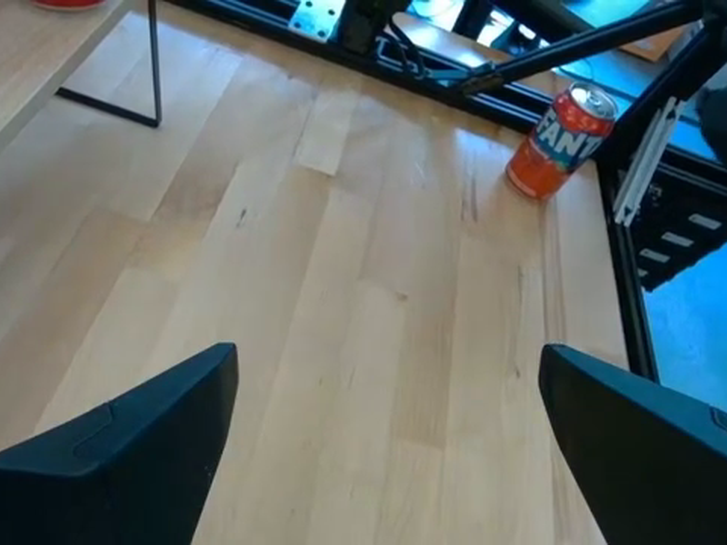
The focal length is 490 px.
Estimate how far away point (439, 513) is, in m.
0.354
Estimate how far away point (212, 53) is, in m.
0.557
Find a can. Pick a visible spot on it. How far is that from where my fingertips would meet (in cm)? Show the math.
Where the fingertips would meet: at (387, 363), depth ≈ 11.0 cm
Can: at (574, 126), depth ≈ 48.3 cm
Ahead = object depth − fingertip depth = 48.3 − 11.0 = 37.3 cm
Right of the fingertips ≈ 22.1 cm
Down from the fingertips ≈ -16.9 cm
Distance = √(ahead² + right² + down²) = √(37.3² + 22.1² + (-16.9)²) = 46.5 cm
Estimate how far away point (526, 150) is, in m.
0.540
